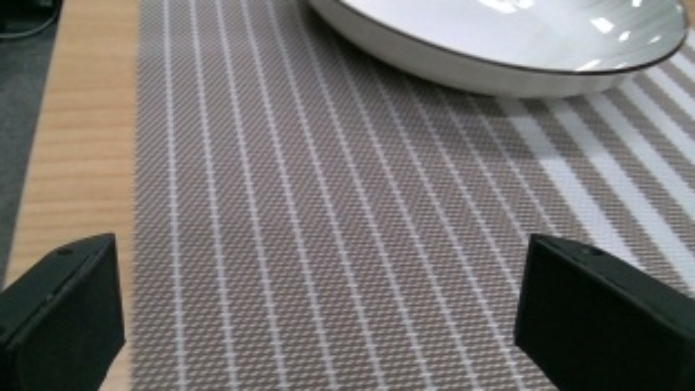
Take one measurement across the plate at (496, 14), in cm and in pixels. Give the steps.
Actual span ≈ 14.4 cm
Edge pixels: (338, 31), (687, 31)
Span in the image = 687 - 338 = 349 px
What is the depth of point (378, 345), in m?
0.132
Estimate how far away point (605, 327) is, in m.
0.073
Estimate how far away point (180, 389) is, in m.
0.120
